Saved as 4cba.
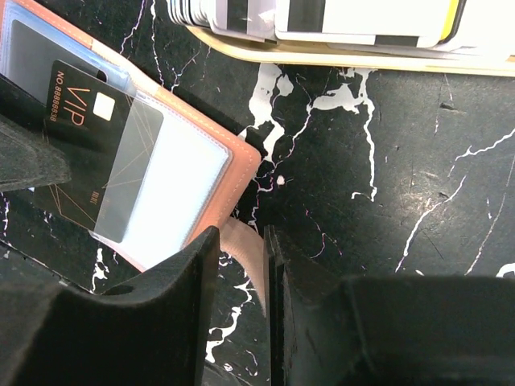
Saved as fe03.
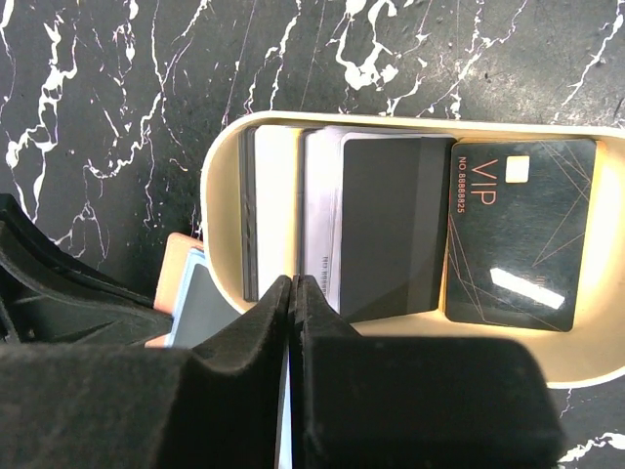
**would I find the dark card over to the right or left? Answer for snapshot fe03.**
Right.

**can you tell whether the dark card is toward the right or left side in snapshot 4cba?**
Left.

